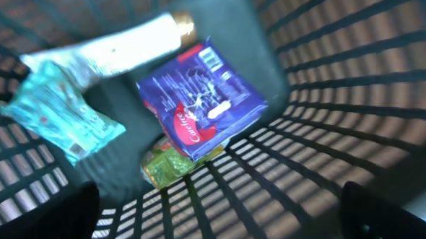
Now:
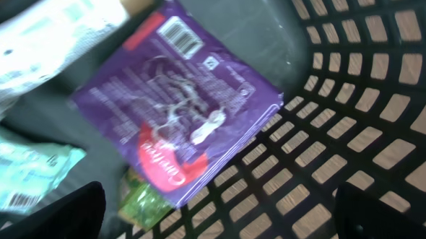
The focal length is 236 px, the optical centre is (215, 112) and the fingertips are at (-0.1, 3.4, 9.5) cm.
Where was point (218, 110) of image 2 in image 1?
[227, 101]
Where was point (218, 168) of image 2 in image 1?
[221, 137]
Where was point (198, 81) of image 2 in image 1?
[217, 84]
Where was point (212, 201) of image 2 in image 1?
[210, 173]
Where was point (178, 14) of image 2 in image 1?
[211, 47]
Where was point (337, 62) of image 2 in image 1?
[305, 95]
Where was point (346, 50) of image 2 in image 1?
[309, 88]
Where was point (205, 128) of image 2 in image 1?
[217, 109]
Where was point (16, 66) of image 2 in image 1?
[113, 59]
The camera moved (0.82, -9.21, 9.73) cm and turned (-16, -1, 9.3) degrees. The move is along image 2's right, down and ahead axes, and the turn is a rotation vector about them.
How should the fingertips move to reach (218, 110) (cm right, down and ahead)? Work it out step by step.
Same point in image 1: (227, 101)
Lens distortion: small
Without the rotation = (227, 101) rotated by (16, 1, -9.3) degrees = (224, 30)
Disparity in y = 30 - 110 = -80 px
Pixels from centre = 30 - 112 = -82 px
Depth = (focal length * move down - pixels from centre * move ahead) / disparity = (236 * (-9.21) - (-82) * 9.73) / (-80) = (-2173.56 - (-797.86)) / (-80) = -1375.7 / (-80) = 17.2 cm
Right of the camera = (x - centre x) * depth / focal length = (218 - 215) * 17.2 / 236 = 0.2 cm
Down from the camera = (y - centre y) * depth / focal length = (110 - 112) * 17.2 / 236 = -0.1 cm
From the fingertips = (right, down, depth) - fingertips = (0.2, -0.1, 17.2) - (-0.1, 3.4, 9.5) = (0.3, -3.5, 7.7) cm
Between the fingers? no
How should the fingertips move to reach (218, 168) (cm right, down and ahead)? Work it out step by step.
Same point in image 1: (221, 137)
Lens distortion: small
Without the rotation = (221, 137) rotated by (16, 1, -9.3) degrees = (224, 69)
Disparity in y = 69 - 168 = -99 px
Pixels from centre = 69 - 112 = -43 px
Depth = (focal length * move down - pixels from centre * move ahead) / disparity = (236 * (-9.21) - (-43) * 9.73) / (-99) = (-2173.56 - (-418.39)) / (-99) = -1755.17 / (-99) = 17.7 cm
Right of the camera = (x - centre x) * depth / focal length = (218 - 215) * 17.7 / 236 = 0.2 cm
Down from the camera = (y - centre y) * depth / focal length = (168 - 112) * 17.7 / 236 = 4.2 cm
From the fingertips = (right, down, depth) - fingertips = (0.2, 4.2, 17.7) - (-0.1, 3.4, 9.5) = (0.3, 0.8, 8.2) cm
Between the fingers? no
